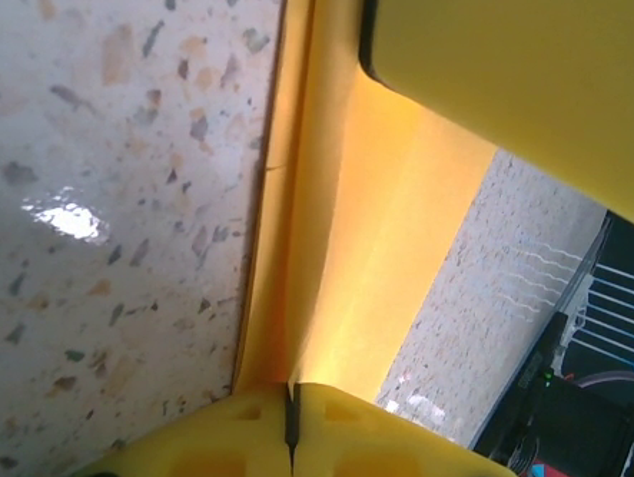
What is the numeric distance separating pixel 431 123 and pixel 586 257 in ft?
1.647

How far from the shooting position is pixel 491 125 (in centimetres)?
6.2

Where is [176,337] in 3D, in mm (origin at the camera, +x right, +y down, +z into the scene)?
(-18, 12, 70)

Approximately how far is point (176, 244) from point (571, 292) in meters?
0.552

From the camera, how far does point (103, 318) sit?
58 mm

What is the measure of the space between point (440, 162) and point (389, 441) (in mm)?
67

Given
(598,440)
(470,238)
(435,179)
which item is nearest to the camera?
(435,179)

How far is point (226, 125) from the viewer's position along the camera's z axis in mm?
63

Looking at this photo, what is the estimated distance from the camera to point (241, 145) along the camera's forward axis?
0.067 meters

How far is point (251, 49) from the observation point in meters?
0.062

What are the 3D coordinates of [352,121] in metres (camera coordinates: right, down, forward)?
(0.005, -0.018, 0.083)

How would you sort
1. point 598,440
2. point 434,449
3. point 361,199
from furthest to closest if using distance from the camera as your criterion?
1. point 598,440
2. point 361,199
3. point 434,449

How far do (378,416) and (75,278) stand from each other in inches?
1.82

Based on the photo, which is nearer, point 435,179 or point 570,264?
point 435,179

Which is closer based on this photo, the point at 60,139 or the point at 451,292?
the point at 60,139

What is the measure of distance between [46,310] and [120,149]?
0.66 inches

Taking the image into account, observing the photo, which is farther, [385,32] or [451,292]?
[451,292]

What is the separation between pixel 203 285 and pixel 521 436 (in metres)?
0.391

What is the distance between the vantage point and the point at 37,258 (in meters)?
0.049

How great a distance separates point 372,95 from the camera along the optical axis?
8.5cm

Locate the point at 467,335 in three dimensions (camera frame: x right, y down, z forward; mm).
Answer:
(57, 37, 218)

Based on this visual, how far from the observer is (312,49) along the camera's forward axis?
0.228 feet

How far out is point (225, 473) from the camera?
0.232 feet
